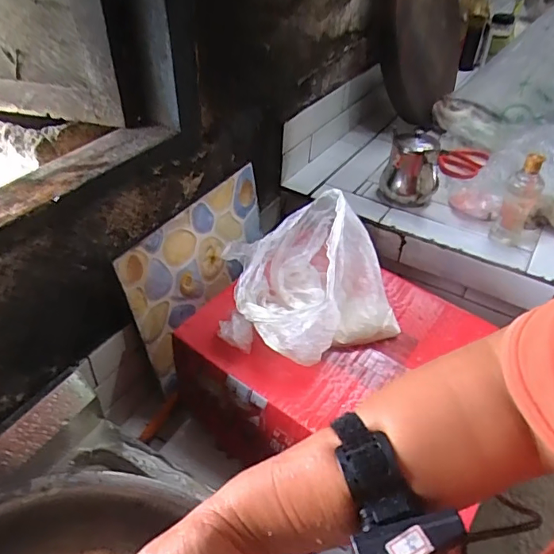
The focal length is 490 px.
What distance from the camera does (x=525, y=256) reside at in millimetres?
787

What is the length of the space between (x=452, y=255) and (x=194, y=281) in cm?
41.3

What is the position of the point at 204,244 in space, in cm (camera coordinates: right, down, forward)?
(-10.8, -4.8, 72.8)

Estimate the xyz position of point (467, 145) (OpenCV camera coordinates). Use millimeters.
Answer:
(403, -278, 1036)

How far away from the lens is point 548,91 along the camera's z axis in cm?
97.0

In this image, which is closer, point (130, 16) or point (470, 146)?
point (130, 16)

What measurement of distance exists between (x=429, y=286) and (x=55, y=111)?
2.298ft

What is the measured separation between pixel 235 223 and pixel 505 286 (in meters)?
0.445

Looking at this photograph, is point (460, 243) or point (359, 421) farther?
point (460, 243)

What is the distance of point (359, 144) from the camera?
3.504ft

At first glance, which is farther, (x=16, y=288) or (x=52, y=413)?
(x=52, y=413)

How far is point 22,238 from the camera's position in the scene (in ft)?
1.587

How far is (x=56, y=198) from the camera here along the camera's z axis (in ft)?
1.643

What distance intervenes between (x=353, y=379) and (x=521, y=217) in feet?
1.307

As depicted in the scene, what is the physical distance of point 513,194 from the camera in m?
0.756

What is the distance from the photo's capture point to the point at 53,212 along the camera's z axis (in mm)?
502

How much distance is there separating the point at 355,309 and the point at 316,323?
94 millimetres

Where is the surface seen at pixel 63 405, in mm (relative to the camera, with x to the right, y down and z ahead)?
(-248, 149, 569)

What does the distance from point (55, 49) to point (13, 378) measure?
39.3 centimetres

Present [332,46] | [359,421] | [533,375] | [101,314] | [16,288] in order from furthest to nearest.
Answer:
[332,46] > [101,314] > [16,288] > [359,421] > [533,375]

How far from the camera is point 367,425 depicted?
33.4cm

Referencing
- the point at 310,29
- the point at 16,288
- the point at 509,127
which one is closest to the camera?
the point at 16,288

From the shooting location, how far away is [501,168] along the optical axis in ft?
2.747
